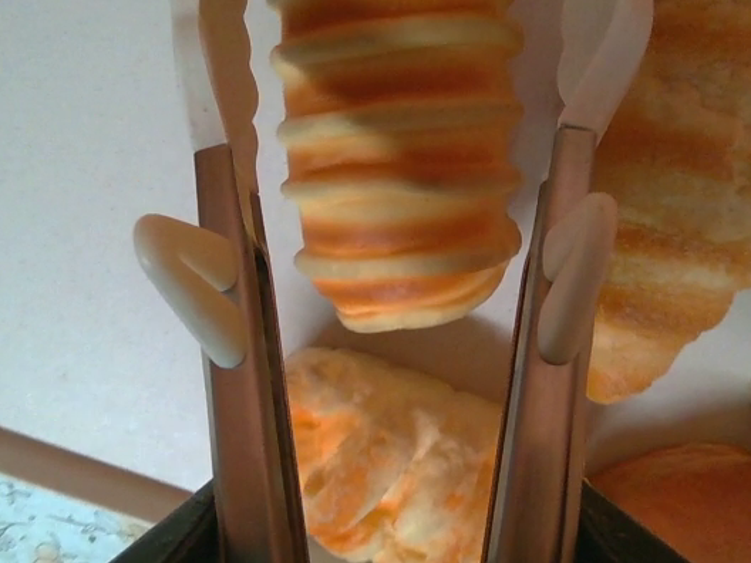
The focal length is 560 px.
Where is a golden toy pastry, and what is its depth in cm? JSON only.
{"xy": [396, 448], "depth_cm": 15.1}
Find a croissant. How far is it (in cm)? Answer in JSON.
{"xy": [393, 54], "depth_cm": 12.5}
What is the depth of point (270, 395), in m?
0.077
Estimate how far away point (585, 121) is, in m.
0.086
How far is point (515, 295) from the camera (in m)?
0.185
